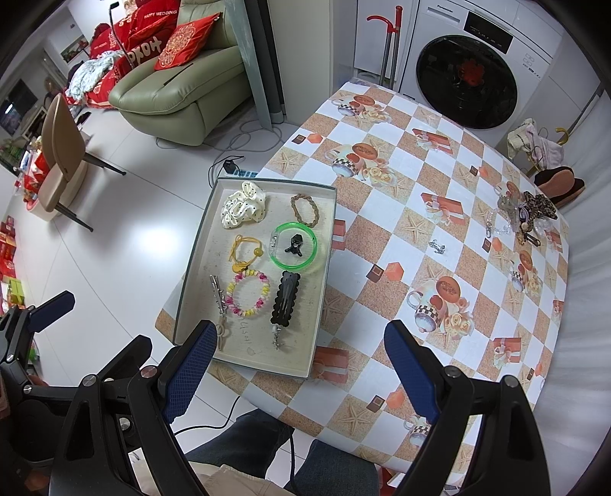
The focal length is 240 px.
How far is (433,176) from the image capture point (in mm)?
396

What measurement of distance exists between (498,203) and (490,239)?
10.4cm

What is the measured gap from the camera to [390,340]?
0.10 meters

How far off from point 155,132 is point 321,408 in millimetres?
1444

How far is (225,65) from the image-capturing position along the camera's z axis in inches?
27.43

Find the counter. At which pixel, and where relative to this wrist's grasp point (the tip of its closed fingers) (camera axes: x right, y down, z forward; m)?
(438, 248), offset (0.241, -0.057, 0.228)

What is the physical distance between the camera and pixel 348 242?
0.37m

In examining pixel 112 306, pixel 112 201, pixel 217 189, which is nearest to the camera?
pixel 217 189

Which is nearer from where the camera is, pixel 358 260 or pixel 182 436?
pixel 358 260

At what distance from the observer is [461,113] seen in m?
0.73

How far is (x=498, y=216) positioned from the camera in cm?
36.1

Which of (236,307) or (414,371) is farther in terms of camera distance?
(236,307)

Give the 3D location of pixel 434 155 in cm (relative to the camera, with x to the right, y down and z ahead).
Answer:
(28.9, -22.5, 40.9)

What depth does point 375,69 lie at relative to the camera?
0.85 metres

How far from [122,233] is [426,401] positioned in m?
1.50

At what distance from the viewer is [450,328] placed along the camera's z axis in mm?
320

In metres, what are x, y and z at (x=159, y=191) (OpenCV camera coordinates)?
(-0.791, -0.390, 1.125)

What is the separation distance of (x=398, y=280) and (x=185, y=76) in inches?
41.33
